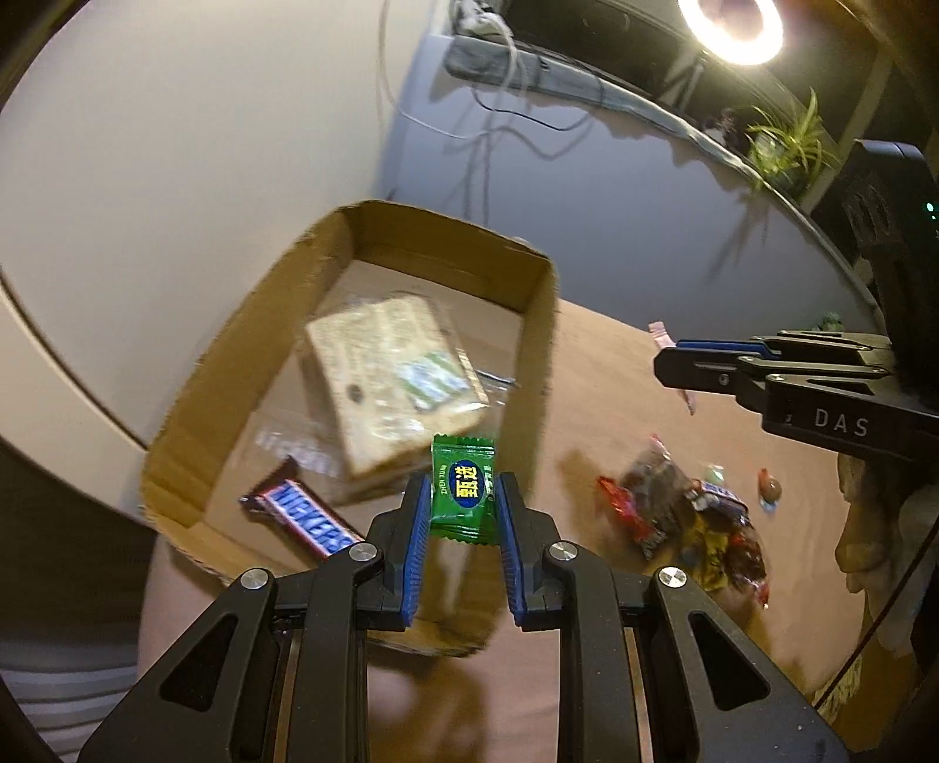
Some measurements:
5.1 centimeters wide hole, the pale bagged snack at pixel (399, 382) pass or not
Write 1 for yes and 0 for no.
0
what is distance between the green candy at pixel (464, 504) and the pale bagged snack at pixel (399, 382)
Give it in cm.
9.4
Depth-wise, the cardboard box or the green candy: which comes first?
green candy
